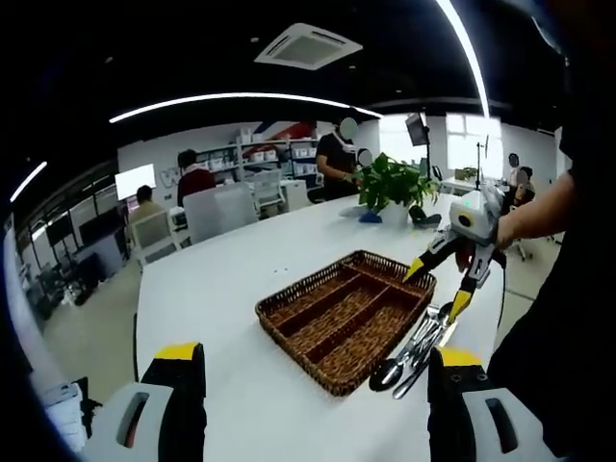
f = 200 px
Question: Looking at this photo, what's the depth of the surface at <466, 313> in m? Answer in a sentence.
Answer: The distance from the camera to the surface at <466, 313> is 0.37 m.

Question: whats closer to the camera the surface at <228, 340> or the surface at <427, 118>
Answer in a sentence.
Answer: The surface at <228, 340> and the surface at <427, 118> differ in depth, and the closer of them is the surface at <228, 340>.

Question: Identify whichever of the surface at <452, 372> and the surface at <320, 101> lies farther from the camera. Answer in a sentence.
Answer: Of the surface at <452, 372> and the surface at <320, 101>, the more distant from the viewpoint is the surface at <320, 101>.

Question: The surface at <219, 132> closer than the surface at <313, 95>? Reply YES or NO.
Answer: NO

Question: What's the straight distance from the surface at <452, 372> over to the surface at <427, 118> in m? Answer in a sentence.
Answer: The real-world distance between the surface at <452, 372> and the surface at <427, 118> is approximately 6.16 m.

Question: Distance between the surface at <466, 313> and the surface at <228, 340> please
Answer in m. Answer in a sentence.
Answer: In the real scene, the surface at <466, 313> and the surface at <228, 340> are separated by 0.53 m, point to point.

